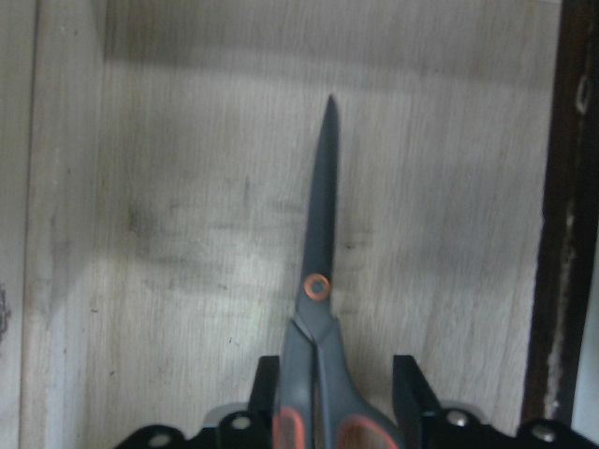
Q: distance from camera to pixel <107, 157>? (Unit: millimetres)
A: Depth: 190 mm.
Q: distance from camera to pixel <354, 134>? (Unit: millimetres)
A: Depth: 198 mm.
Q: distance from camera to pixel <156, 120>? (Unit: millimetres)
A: Depth: 191 mm.
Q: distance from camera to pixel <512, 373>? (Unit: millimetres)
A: Depth: 219 mm.
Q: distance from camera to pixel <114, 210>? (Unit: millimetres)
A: Depth: 193 mm.
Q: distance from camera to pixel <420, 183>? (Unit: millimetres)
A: Depth: 203 mm.
